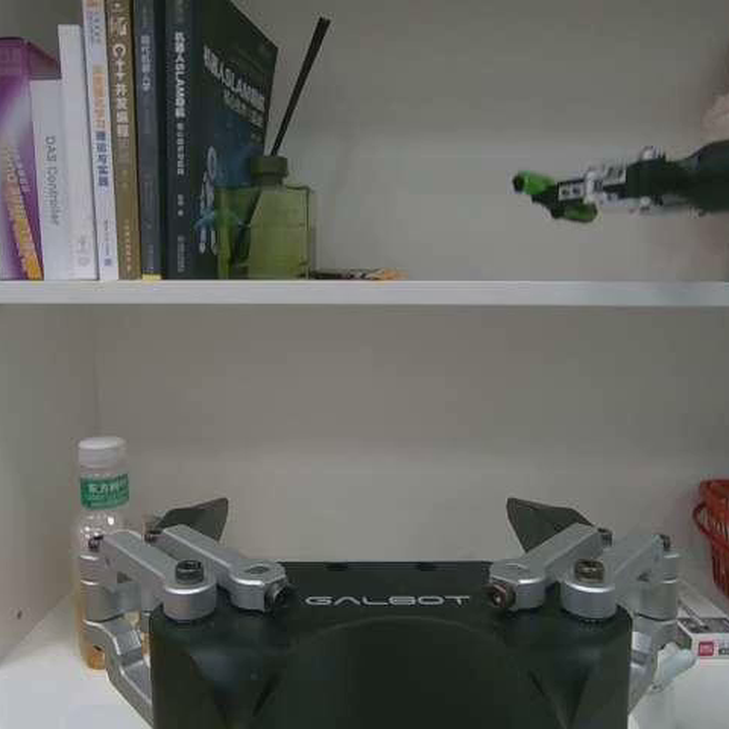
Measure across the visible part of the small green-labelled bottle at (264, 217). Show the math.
True size ≈ 9.5 cm
Edge pixels: (216, 217), (315, 217)
Size in pixels = 315 - 216 = 99 px
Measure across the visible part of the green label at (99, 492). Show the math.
True size ≈ 4.1 cm
Edge pixels: (80, 495), (128, 490)
Size in pixels = sqrt((128 - 80)^2 + (495 - 490)^2) = 48 px
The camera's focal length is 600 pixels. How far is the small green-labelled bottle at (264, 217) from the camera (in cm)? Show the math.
Depth = focal length * true size / size in pixels = 600 * 9.5 / 99 = 57.6 cm
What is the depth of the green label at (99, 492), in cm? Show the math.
Depth = focal length * true size / size in pixels = 600 * 4.1 / 48 = 51.2 cm
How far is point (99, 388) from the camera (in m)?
0.739
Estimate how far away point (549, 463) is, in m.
0.723
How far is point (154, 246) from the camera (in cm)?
52.0
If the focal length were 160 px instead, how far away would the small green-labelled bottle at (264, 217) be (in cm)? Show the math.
Depth = focal length * true size / size in pixels = 160 * 9.5 / 99 = 15.4 cm
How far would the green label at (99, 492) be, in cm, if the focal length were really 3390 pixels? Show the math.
Depth = focal length * true size / size in pixels = 3390 * 4.1 / 48 = 289.6 cm
